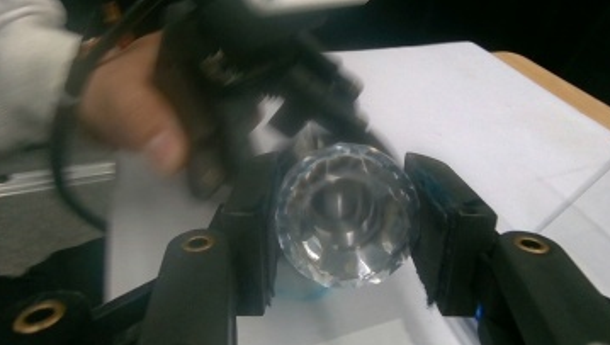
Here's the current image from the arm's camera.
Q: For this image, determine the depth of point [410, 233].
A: 8.7 centimetres
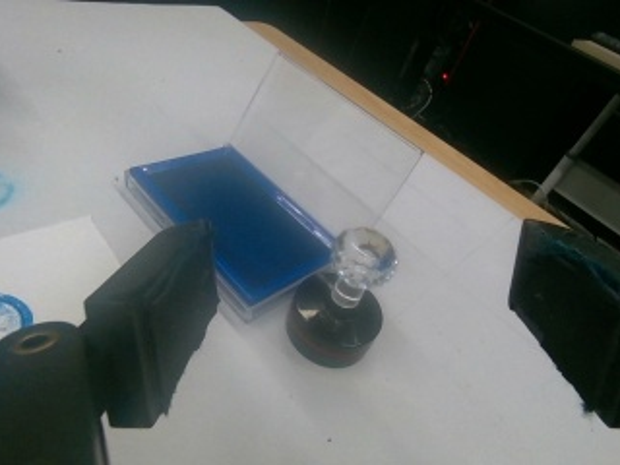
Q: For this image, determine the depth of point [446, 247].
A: 34.8 centimetres
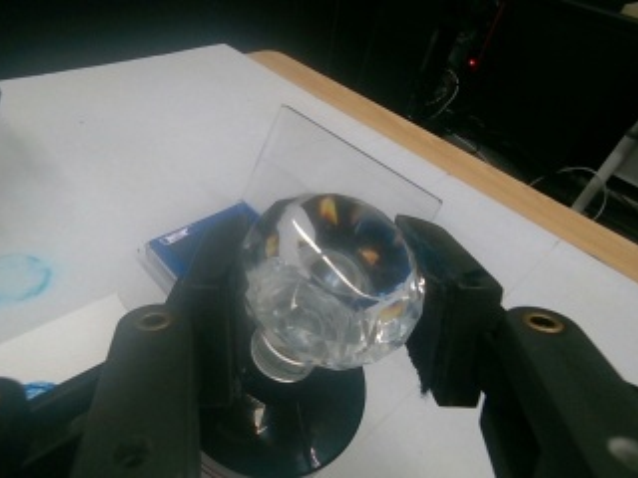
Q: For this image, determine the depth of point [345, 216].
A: 8.7 centimetres
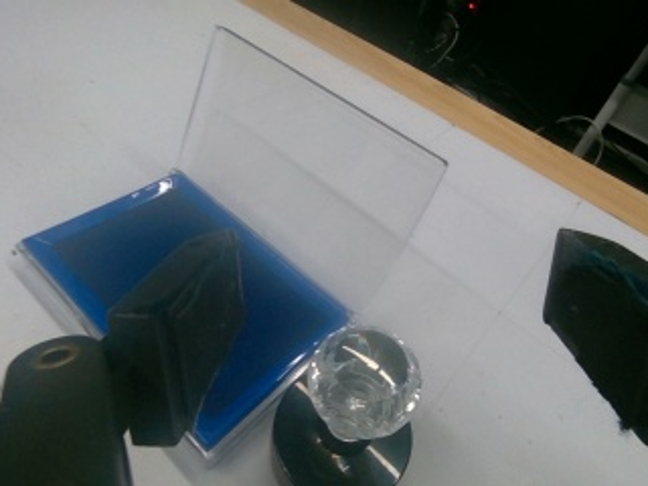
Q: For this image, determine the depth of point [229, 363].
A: 18.5 centimetres
